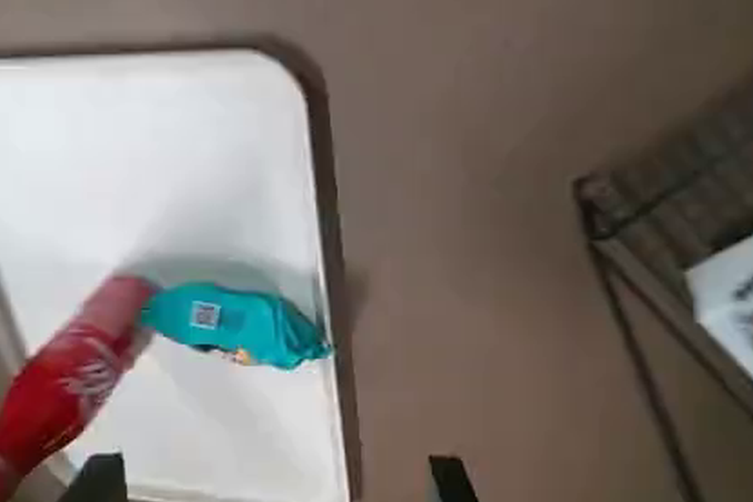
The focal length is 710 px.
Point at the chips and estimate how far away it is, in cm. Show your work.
Position in the image: (236, 323)
Endpoints: (145, 303), (325, 340)
Size in pixels = sqrt((325 - 145)**2 + (340 - 303)**2) = 184 px
Physical size ~ 12.2 cm
Depth = focal length * physical size / size in pixels = 710 * 12.2 / 184 = 47.1 cm
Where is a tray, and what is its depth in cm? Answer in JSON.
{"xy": [124, 156], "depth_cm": 44.7}
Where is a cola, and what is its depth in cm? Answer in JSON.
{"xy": [48, 406], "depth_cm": 38.7}
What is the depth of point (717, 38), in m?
0.331
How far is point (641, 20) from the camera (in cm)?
33.5
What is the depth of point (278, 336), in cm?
44.4
